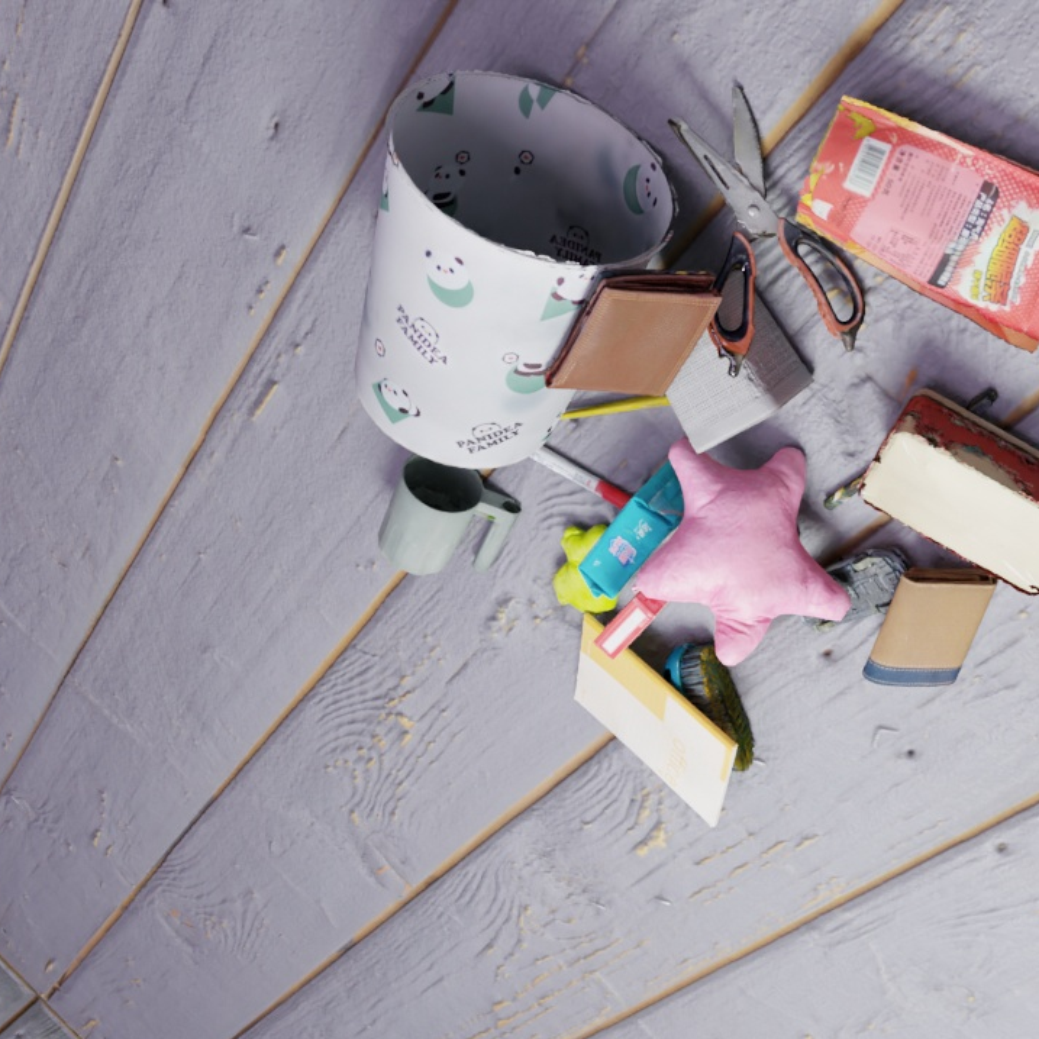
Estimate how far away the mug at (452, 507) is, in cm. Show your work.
Edges: (389, 503), (503, 547)
Actual span across the view: about 12.3 cm
Span in the image = sqrt((503 - 389)^2 + (547 - 503)^2) = 122 px
Focal length: about 1330 px
Distance from the camera = focal length * actual span / span in the image = 1330 * 12.3 / 122 = 134.1 cm
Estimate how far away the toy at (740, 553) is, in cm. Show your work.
Edges: (725, 464), (727, 666)
Actual span across the view: about 16.9 cm
Span in the image = sqrt((727 - 725)^2 + (666 - 464)^2) = 202 px
Distance from the camera = focal length * actual span / span in the image = 1330 * 16.9 / 202 = 111.3 cm
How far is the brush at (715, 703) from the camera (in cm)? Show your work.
Edges: (673, 648), (752, 763)
Actual span across the view: about 13.6 cm
Span in the image = sqrt((752 - 673)^2 + (763 - 648)^2) = 140 px
Distance from the camera = focal length * actual span / span in the image = 1330 * 13.6 / 140 = 129.2 cm
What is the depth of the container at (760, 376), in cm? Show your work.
Edges: (675, 416), (788, 338)
Actual span across the view: about 11.2 cm
Span in the image = sqrt((788 - 675)^2 + (416 - 338)^2) = 137 px
Distance from the camera = focal length * actual span / span in the image = 1330 * 11.2 / 137 = 108.7 cm
